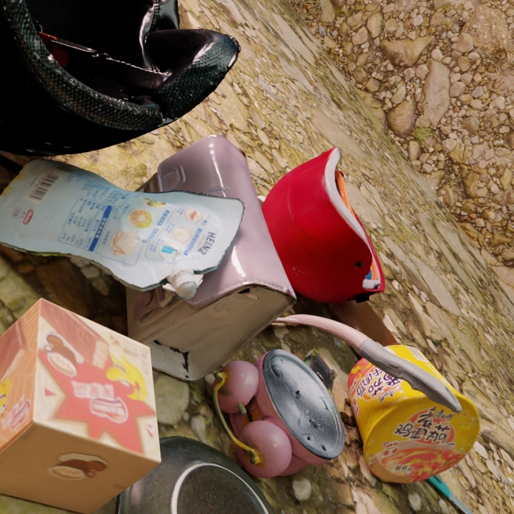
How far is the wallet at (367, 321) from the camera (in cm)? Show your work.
Edges: (327, 305), (397, 343)
True size ≈ 12.2 cm
Size in pixels = √((397 − 327)² + (343 − 305)²) = 80 px
Focal length ≈ 660 px
Depth = focal length × true size ÷ size in pixels = 660 × 12.2 ÷ 80 = 100.6 cm
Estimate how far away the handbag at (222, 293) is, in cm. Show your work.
Edges: (210, 135), (210, 374)
True size ≈ 22.3 cm
Size in pixels = 374 − 135 = 239 px
Depth = focal length × true size ÷ size in pixels = 660 × 22.3 ÷ 239 = 61.6 cm
